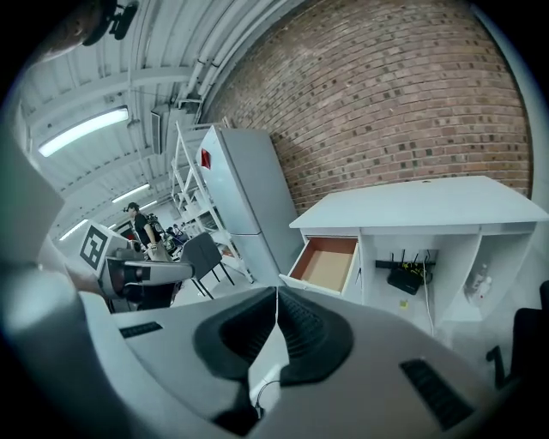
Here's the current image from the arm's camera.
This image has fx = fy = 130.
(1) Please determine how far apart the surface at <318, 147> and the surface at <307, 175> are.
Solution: About 27.2 centimetres.
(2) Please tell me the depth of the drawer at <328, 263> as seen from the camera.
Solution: About 68.3 centimetres.
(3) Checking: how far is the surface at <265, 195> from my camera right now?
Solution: About 105.5 centimetres.
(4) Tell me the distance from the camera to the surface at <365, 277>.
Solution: About 63.3 centimetres.
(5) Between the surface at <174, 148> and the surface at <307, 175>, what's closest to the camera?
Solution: The surface at <307, 175>.
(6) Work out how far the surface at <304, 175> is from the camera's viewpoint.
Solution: About 116.3 centimetres.
